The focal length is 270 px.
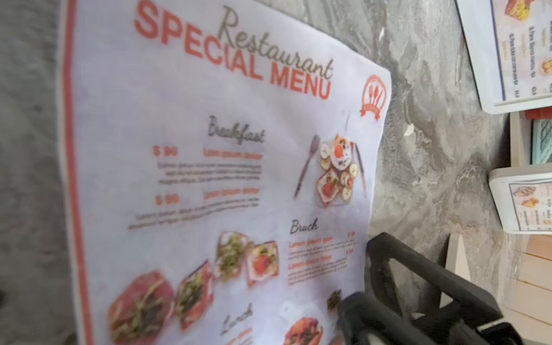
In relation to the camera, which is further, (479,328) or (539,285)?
(539,285)

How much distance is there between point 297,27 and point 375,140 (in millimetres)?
72

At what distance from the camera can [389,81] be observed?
0.150 meters

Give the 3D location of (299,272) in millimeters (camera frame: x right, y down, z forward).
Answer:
(11, 43, 124)

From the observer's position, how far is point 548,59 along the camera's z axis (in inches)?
7.19

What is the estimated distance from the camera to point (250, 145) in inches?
4.05

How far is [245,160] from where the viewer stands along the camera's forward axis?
0.336 ft

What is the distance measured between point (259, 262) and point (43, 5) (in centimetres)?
9.2

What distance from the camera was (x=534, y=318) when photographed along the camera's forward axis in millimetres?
529

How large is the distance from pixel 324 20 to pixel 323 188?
0.069 metres

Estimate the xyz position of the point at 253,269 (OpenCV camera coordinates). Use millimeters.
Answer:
(-8, 36, 109)

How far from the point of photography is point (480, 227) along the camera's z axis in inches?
11.21

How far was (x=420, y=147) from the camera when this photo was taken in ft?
0.593

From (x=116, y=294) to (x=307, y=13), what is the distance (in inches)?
4.44

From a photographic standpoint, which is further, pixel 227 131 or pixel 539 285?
pixel 539 285

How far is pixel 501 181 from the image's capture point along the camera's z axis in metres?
0.276

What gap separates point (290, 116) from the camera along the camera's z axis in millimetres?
113

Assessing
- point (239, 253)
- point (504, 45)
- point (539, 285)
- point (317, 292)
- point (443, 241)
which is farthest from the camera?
point (539, 285)

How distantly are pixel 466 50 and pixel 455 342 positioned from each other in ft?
0.689

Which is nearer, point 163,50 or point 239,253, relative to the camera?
point 163,50

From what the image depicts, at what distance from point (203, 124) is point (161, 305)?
0.054m

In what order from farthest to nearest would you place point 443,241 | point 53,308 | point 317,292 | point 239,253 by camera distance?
point 443,241
point 317,292
point 239,253
point 53,308

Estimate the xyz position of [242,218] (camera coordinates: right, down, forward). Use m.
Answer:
(-0.012, 0.016, 0.104)
